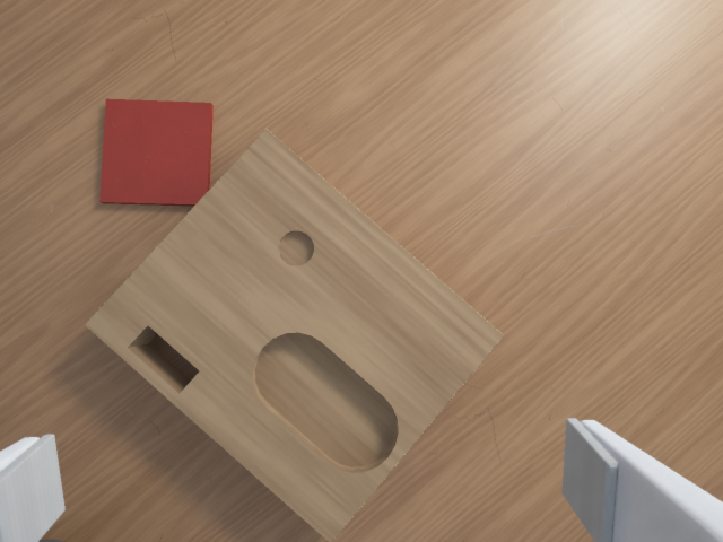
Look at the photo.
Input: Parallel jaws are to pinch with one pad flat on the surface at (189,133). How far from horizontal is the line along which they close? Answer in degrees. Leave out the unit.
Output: 90
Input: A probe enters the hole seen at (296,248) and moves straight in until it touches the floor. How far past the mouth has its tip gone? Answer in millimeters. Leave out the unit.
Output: 5
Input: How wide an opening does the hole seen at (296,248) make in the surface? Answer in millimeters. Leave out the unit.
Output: 22
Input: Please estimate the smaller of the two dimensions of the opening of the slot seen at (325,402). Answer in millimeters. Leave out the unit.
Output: 52
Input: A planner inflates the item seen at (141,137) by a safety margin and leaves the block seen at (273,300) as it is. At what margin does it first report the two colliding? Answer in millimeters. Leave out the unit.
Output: 4
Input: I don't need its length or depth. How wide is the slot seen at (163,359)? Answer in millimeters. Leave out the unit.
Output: 18
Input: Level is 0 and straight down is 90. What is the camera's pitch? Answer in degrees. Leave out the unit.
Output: 85
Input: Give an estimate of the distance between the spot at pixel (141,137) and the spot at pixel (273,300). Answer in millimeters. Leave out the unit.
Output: 151
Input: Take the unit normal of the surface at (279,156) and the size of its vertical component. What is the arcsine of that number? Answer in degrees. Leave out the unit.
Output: 90
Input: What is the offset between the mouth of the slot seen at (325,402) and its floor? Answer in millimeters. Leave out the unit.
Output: 12
